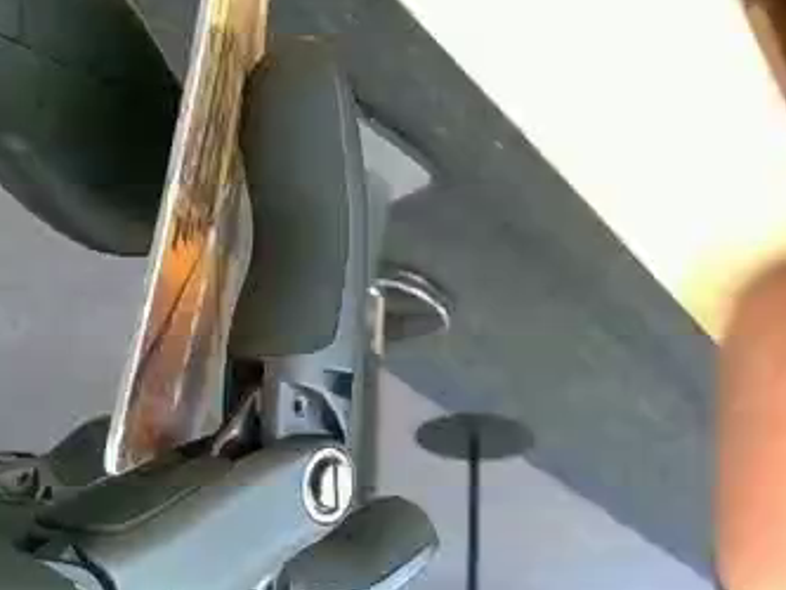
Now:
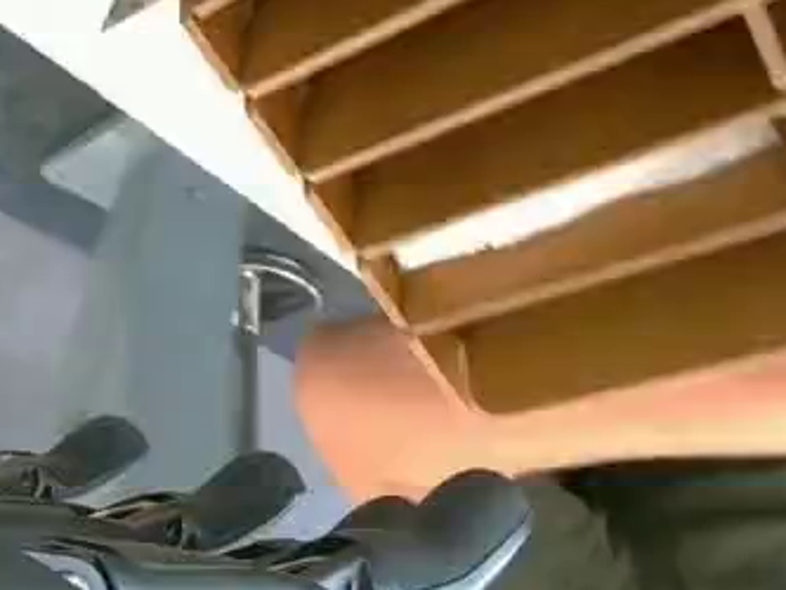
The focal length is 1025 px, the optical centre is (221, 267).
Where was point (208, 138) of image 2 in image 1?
[484, 33]
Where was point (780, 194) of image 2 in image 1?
out of view
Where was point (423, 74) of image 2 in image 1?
out of view
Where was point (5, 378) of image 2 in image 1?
[117, 385]
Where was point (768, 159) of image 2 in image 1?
out of view
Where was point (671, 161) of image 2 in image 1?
out of view
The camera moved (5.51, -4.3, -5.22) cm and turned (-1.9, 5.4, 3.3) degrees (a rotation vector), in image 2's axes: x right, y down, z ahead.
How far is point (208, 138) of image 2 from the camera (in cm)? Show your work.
Same point in image 1: (484, 33)
Lens distortion: small
With the camera's turn undone = (484, 33) rotated by (1.9, -5.4, -3.3) degrees = (370, -10)
Parallax in x = 370 − 208 = 162 px
Pixels from centre = 370 − 221 = 149 px
Depth = (focal length × move right − pixels from centre × move ahead) ÷ parallax = (1025 × 5.51 − 149 × (-5.22)) ÷ 162 = (5647.75 − (-777.78)) ÷ 162 = 6425.53 ÷ 162 = 39.7 cm
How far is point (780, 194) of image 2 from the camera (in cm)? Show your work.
Same point in image 1: out of view, so can't triangulate
Estimated depth ≈ 22.0 cm
